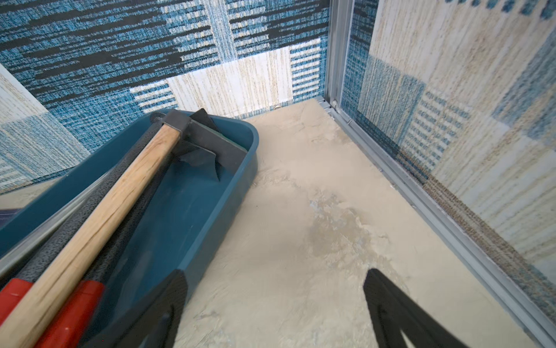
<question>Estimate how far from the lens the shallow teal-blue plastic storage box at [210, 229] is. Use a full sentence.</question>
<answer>From where the picture was taken, the shallow teal-blue plastic storage box at [210, 229] is about 0.202 meters away.</answer>
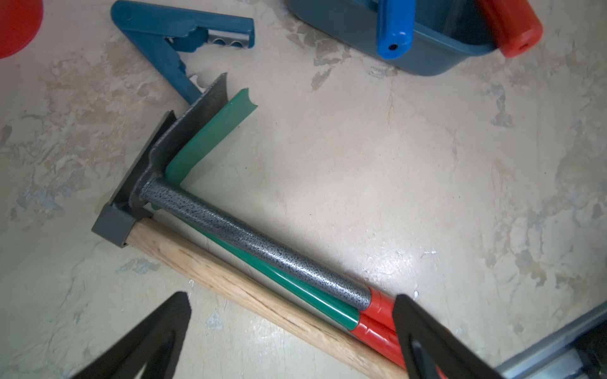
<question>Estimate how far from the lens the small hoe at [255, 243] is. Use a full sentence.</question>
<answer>From where the picture was taken, the small hoe at [255, 243] is about 0.189 meters away.</answer>
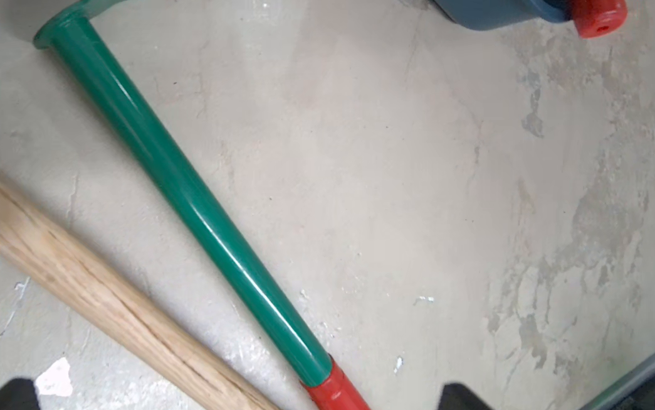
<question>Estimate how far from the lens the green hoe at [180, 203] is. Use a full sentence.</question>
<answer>From where the picture was taken, the green hoe at [180, 203] is about 0.204 meters away.</answer>
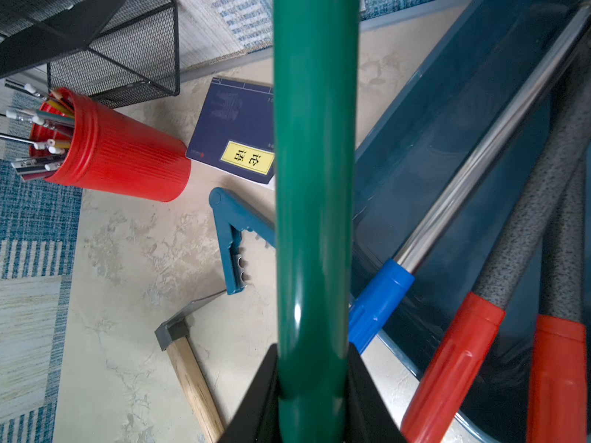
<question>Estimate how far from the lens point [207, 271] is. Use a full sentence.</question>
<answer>From where the picture was taken, point [207, 271] is about 0.398 meters away.</answer>
